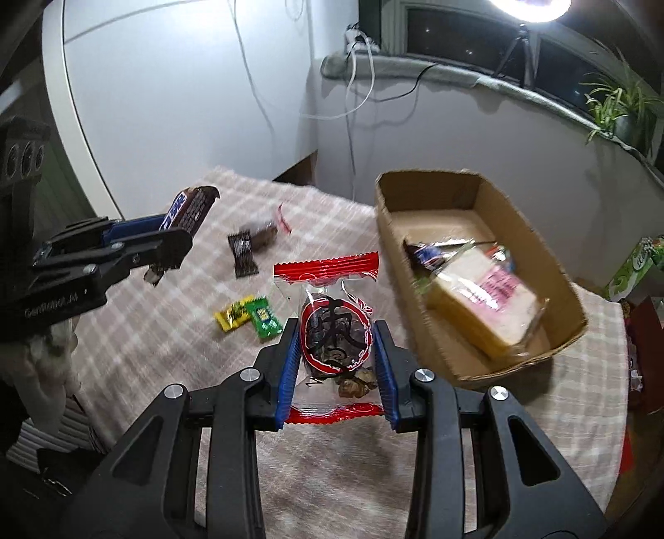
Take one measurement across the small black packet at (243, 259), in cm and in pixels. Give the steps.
Physical span ≈ 5.0 cm
Edges: (238, 233), (247, 276)
Span in the image = √((247 - 238)² + (276 - 233)²) = 44 px
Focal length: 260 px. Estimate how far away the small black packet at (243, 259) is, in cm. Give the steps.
Distance = focal length × physical span / span in the image = 260 × 5.0 / 44 = 29.5 cm
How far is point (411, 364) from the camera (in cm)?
8.7
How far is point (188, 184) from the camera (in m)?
0.445
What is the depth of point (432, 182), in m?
0.316
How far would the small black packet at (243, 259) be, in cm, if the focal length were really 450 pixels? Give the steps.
Distance = focal length × physical span / span in the image = 450 × 5.0 / 44 = 51.1 cm
